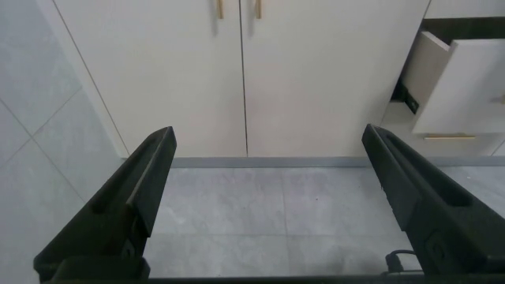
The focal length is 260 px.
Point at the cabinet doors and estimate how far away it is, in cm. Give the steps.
Location: (316, 71)
Opposite edges: (244, 78), (396, 78)
Span in the image = 396 - 244 = 152 px
True span ≈ 41.2 cm
Depth = focal length · true span / span in the image = 260 · 41.2 / 152 = 70.5 cm
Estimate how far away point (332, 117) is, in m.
0.793
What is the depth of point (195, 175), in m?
1.020
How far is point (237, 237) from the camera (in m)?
0.835
